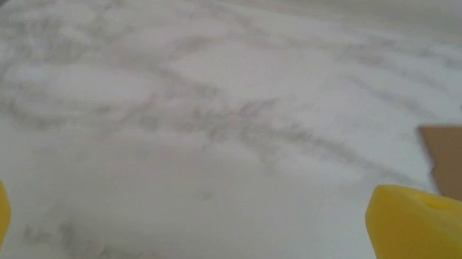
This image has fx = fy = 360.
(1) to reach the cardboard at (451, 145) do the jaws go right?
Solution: yes
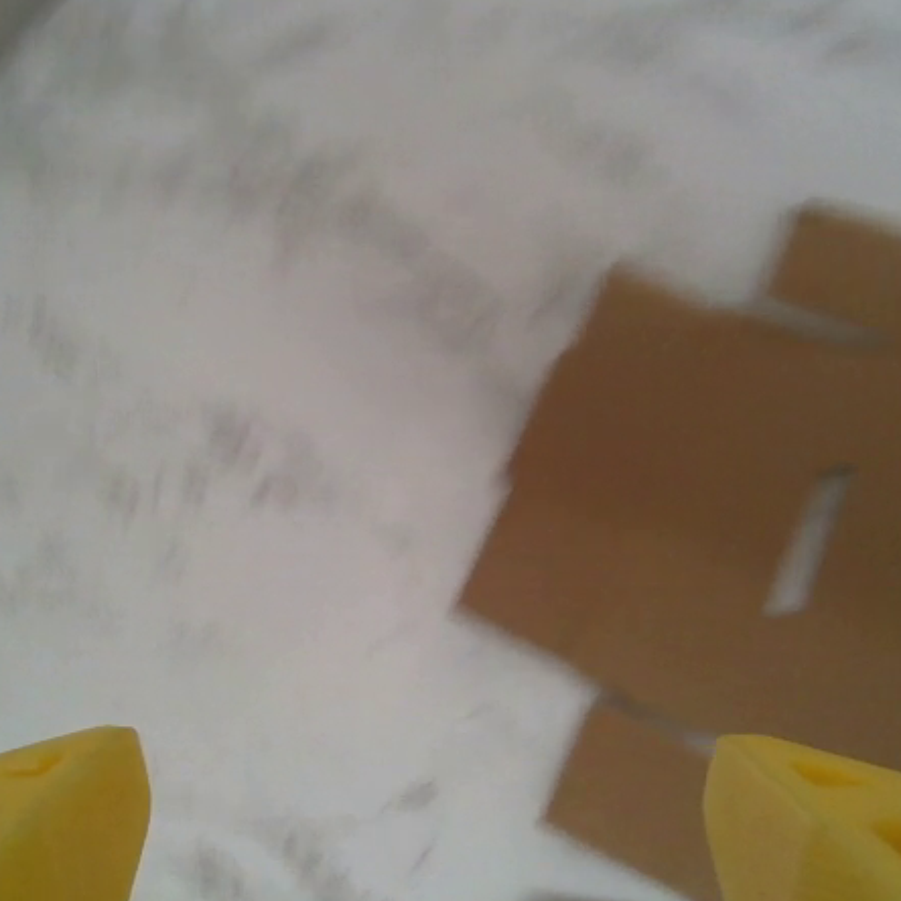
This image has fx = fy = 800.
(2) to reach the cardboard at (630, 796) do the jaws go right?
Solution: yes
